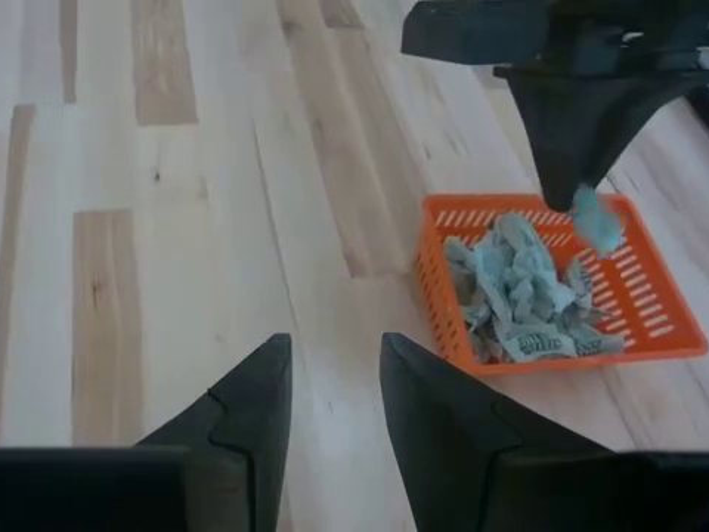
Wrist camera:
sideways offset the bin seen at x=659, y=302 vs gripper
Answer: 8.7 in right
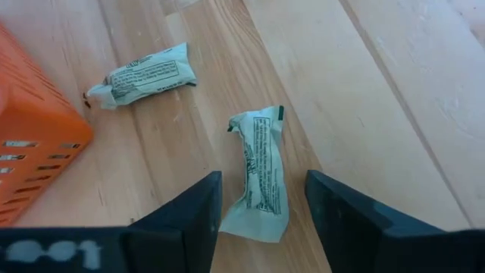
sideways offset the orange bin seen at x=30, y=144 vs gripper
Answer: 3.7 in left
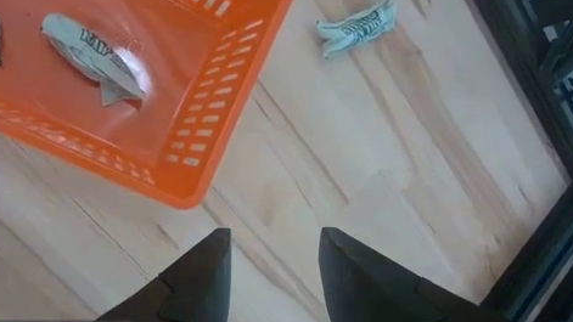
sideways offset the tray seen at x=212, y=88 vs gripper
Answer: 0.9 in left
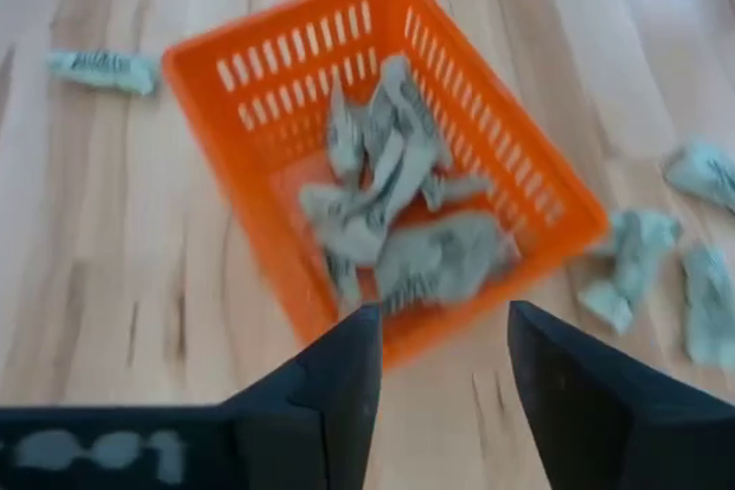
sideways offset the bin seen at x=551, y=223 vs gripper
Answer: 1.8 in right
